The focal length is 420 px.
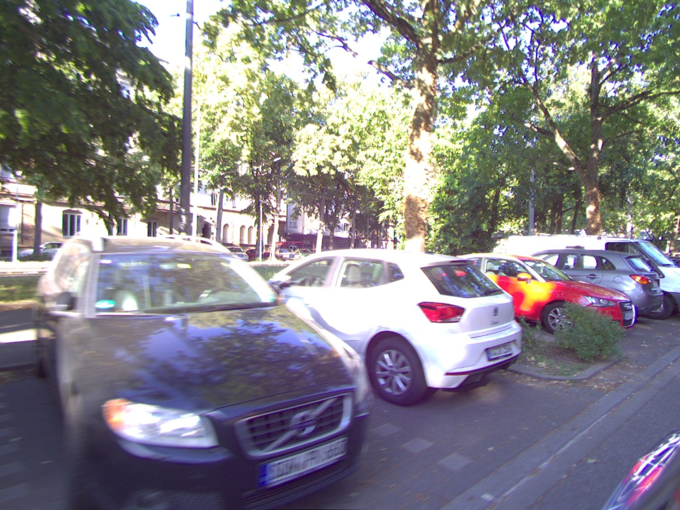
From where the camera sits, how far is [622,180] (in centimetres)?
2428

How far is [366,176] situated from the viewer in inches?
1211

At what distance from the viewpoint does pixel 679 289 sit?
10572 mm

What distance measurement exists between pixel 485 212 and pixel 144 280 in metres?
23.3

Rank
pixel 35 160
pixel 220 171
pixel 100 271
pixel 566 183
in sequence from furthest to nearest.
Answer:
pixel 220 171
pixel 566 183
pixel 35 160
pixel 100 271

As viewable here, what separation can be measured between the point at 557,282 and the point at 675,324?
148 inches

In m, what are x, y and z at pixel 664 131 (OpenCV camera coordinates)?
(11.02, -4.03, 15.06)

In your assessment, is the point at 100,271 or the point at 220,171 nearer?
the point at 100,271

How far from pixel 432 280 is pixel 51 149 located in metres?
9.51

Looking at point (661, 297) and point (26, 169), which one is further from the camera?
point (26, 169)

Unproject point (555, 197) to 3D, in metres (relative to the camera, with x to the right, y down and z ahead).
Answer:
(13.53, -3.48, 27.46)

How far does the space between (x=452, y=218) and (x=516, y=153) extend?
924 cm

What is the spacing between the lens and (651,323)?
31.6 ft

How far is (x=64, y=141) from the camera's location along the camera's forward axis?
33.8 ft

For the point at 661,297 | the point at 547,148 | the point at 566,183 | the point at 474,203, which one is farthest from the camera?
the point at 566,183

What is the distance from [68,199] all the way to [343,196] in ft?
113

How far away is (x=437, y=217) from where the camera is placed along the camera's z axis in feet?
99.6

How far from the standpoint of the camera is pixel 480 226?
24003 mm

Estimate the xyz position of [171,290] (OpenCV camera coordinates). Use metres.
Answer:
(-1.31, 0.27, 3.21)

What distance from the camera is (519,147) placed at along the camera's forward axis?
2092 centimetres

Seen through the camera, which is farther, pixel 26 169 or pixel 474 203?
pixel 474 203

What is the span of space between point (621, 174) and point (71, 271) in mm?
27559

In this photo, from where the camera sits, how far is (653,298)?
9.13 m
